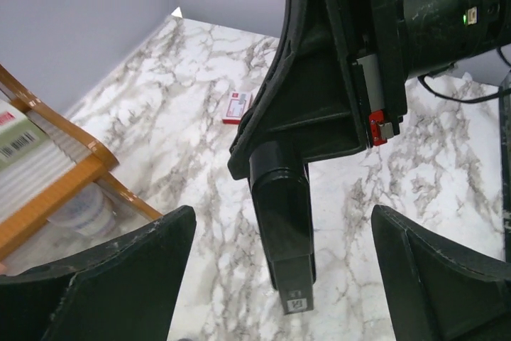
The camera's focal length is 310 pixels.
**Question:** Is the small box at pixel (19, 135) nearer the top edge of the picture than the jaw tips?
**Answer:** Yes.

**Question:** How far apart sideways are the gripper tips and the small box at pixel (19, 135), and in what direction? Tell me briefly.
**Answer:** Around 24.0 cm to the left.

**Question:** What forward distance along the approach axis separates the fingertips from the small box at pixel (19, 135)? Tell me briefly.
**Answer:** Something like 12.0 cm.

